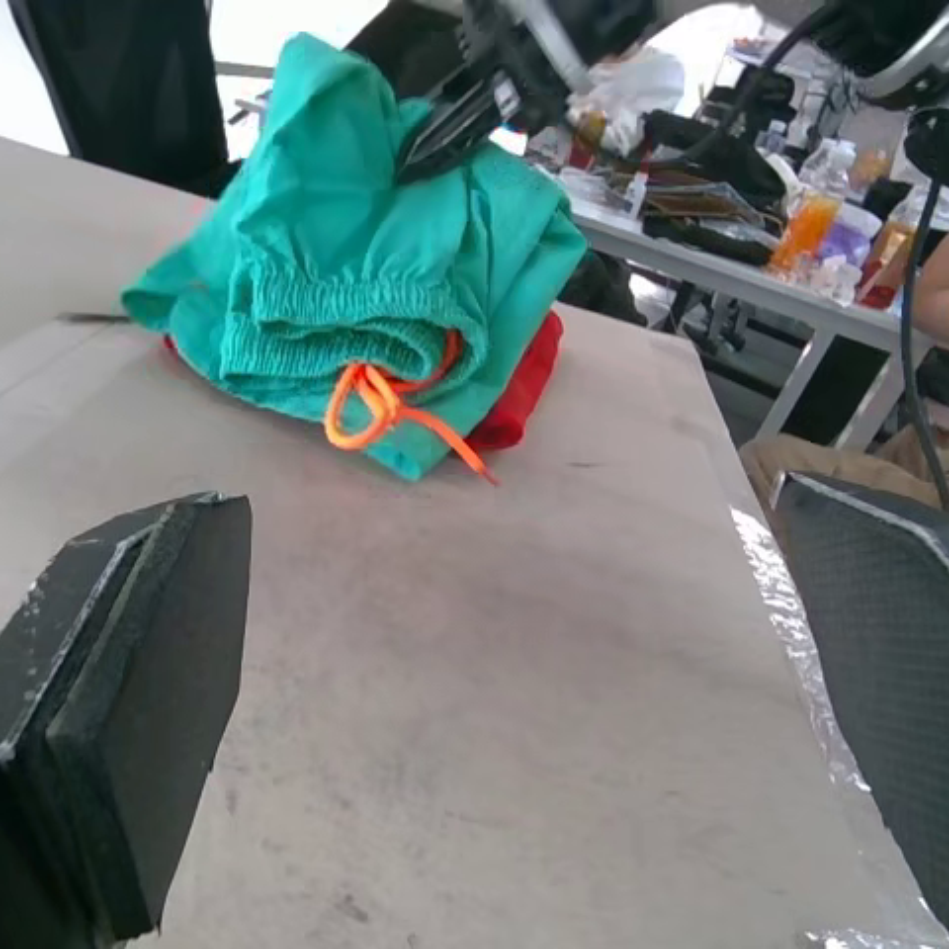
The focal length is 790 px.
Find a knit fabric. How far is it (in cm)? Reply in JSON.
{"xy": [319, 267], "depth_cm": 32.1}
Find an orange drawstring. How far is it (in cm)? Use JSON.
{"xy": [366, 380], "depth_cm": 33.3}
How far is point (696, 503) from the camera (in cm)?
40.1
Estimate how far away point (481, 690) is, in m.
0.246
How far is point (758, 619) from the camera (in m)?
0.321
